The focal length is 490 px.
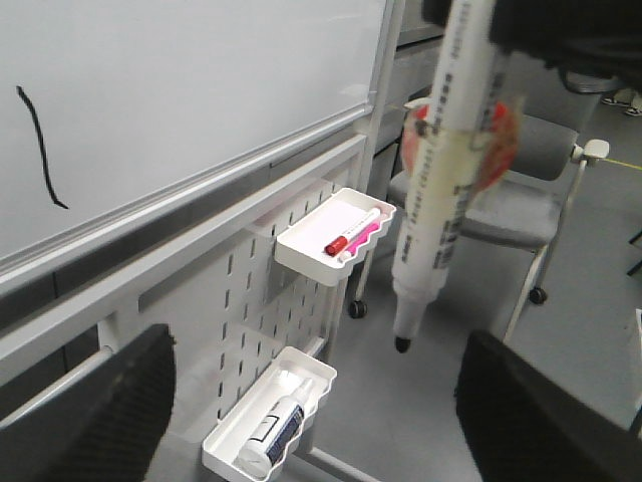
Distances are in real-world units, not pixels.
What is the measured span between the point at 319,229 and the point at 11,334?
15.31 inches

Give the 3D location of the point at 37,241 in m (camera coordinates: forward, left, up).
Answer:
(0.273, 0.155, -0.011)

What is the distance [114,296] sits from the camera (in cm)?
33.5

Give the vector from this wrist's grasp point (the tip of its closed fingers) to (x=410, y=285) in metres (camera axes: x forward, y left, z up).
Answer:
(0.016, -0.024, 0.016)

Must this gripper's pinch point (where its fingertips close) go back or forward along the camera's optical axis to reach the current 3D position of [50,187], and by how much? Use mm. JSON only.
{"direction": "forward", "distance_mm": 152}

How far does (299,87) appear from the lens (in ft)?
1.634

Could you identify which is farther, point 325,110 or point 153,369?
point 325,110

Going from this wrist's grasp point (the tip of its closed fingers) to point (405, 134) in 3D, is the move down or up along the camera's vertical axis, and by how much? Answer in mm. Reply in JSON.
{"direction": "up", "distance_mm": 56}

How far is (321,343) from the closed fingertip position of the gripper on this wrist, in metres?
0.767

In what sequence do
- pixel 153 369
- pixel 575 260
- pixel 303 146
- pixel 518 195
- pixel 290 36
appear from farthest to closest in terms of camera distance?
pixel 575 260, pixel 518 195, pixel 303 146, pixel 290 36, pixel 153 369

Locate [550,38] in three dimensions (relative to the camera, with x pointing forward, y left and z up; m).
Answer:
(0.106, -0.048, 0.039)

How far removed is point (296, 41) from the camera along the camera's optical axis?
464 millimetres

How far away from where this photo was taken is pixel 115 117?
0.295 meters

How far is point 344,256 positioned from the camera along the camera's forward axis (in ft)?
1.896

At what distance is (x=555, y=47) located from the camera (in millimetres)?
107

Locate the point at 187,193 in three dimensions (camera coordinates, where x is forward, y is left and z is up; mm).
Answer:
(376, 102, 21)

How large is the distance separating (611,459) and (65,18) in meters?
0.276

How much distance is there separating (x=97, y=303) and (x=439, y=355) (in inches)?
53.64

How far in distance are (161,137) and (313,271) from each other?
26.5 centimetres

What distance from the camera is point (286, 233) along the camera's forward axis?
0.579 m

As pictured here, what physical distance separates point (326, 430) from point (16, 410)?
40.49 inches

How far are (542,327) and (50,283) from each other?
1.748 meters

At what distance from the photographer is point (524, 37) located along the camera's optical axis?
10.3 centimetres

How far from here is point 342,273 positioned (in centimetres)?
55.4

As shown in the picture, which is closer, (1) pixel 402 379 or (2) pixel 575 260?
(1) pixel 402 379

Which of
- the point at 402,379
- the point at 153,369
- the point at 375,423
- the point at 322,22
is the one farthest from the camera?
the point at 402,379

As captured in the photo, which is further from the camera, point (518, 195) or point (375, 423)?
point (518, 195)
